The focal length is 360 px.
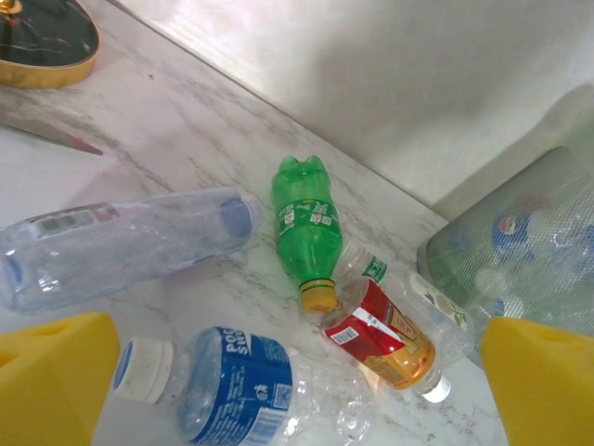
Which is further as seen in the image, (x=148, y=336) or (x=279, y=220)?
(x=279, y=220)

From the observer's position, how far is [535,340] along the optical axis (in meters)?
0.077

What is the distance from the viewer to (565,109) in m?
0.536

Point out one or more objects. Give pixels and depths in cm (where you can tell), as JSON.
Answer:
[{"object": "red-labelled bottle", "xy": [380, 334], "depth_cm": 30.2}, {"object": "green bottle", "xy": [308, 227], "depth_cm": 32.2}, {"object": "blue-labelled bottle", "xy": [232, 390], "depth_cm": 18.5}, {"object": "clear bottle", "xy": [121, 247]}]

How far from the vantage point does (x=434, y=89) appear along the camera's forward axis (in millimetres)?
509

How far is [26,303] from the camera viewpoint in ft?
0.581

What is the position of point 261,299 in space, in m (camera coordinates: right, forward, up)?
(-0.029, 0.310, -0.067)

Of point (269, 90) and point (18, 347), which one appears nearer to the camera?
point (18, 347)

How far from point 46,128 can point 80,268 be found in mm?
144

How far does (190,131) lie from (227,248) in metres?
0.159

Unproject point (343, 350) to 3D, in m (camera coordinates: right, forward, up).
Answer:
(0.045, 0.336, -0.120)

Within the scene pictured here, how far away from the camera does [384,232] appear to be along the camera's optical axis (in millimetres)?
513

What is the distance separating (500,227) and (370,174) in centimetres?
21.9

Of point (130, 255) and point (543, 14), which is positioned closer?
point (130, 255)

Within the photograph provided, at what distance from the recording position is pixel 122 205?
0.217m

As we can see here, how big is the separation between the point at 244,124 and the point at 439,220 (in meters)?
0.414

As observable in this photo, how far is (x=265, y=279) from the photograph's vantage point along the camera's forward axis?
32.7 centimetres

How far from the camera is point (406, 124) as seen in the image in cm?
55.3
